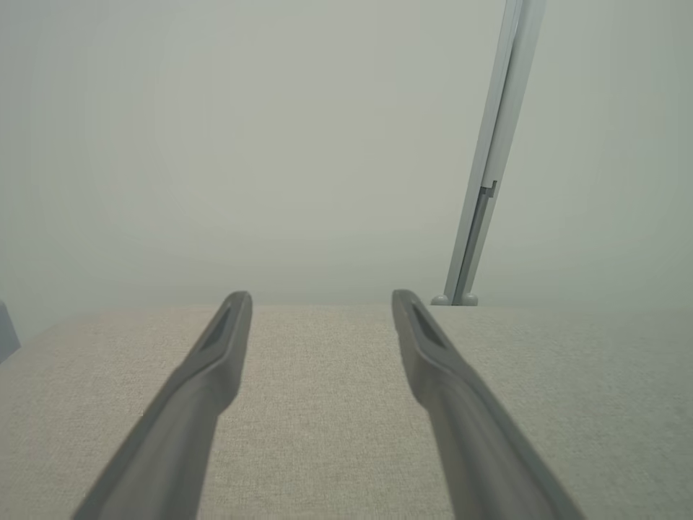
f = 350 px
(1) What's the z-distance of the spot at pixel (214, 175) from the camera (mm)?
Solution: Approximately 651 mm
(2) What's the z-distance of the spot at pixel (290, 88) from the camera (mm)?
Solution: Approximately 621 mm
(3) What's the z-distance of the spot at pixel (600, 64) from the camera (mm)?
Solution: Approximately 688 mm
